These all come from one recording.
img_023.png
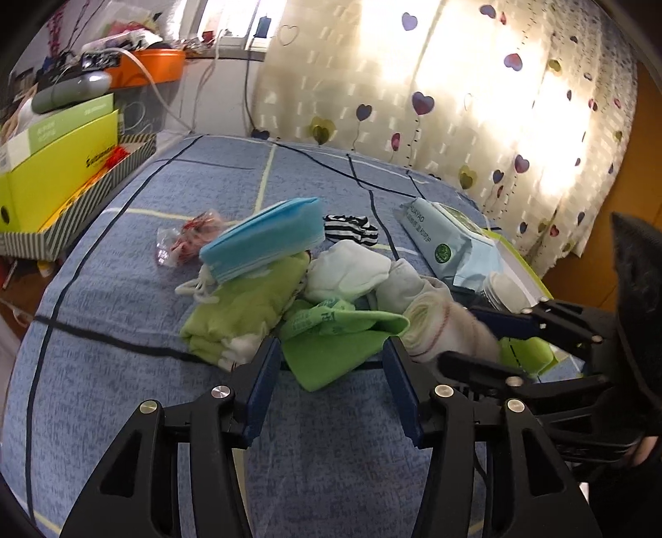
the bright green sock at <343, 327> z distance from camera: 14 cm
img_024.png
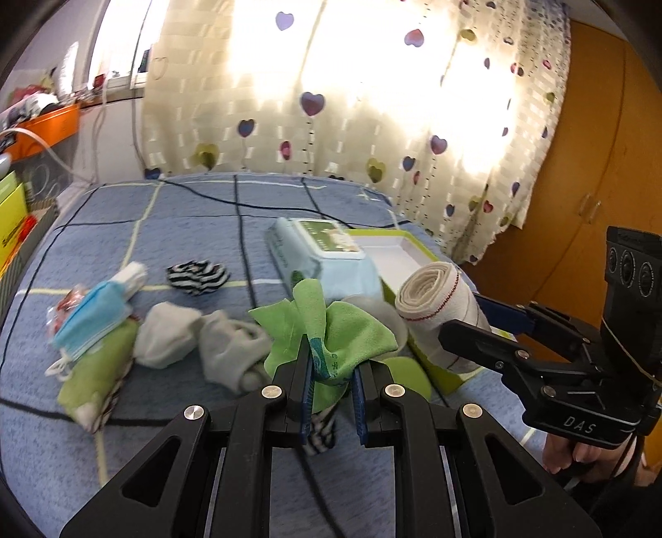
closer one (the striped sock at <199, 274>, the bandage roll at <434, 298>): the bandage roll
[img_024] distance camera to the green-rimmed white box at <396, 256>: 44 cm
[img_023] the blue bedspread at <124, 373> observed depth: 12 cm
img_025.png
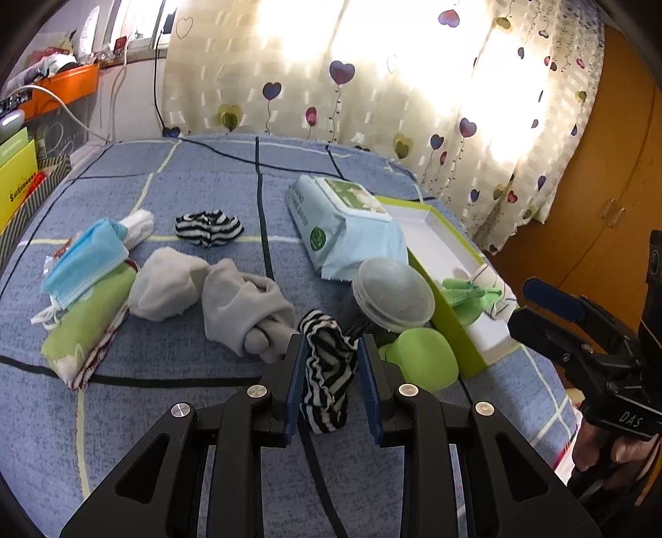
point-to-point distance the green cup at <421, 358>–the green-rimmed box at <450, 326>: 11 cm
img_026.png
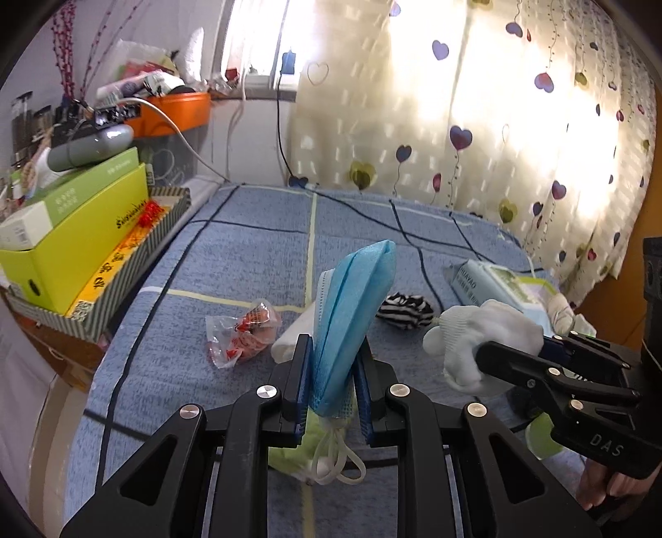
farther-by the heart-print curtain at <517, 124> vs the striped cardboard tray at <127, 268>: 20 cm
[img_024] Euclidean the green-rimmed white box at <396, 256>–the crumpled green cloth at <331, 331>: 36 cm
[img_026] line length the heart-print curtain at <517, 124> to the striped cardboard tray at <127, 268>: 85 cm
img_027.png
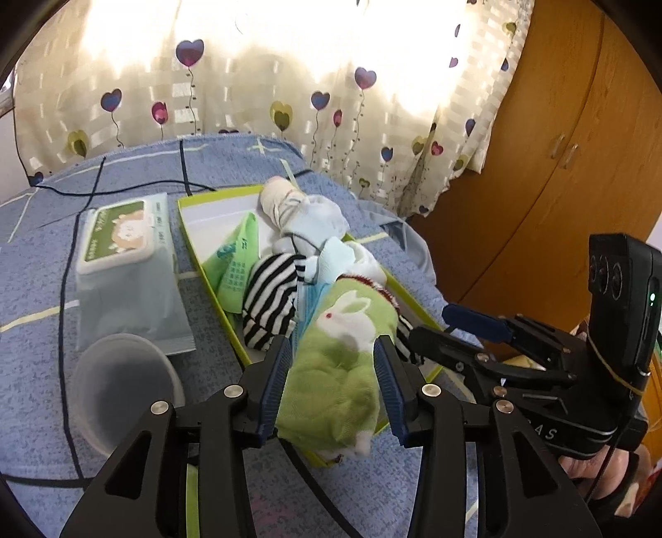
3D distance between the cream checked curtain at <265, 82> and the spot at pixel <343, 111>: 23 cm
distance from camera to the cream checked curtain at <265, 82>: 42 cm
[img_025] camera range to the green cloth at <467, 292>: 25 cm
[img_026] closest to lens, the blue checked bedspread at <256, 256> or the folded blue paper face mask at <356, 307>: the folded blue paper face mask
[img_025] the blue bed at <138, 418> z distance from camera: 11 cm
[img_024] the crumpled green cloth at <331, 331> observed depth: 11 cm
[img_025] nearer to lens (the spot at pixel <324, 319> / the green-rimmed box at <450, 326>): the spot at pixel <324, 319>
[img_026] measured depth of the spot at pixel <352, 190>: 55 cm
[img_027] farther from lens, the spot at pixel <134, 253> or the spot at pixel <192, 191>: the spot at pixel <192, 191>
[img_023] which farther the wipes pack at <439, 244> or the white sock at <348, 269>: the wipes pack
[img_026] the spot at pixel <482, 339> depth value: 12 cm
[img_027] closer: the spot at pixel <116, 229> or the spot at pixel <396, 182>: the spot at pixel <116, 229>
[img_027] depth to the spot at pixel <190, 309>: 19 cm
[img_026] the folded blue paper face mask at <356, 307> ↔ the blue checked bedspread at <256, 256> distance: 24 cm
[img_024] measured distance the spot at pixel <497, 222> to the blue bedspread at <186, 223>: 103 cm
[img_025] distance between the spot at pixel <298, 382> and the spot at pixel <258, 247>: 20 cm
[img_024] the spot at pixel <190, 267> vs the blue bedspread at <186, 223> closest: the spot at pixel <190, 267>
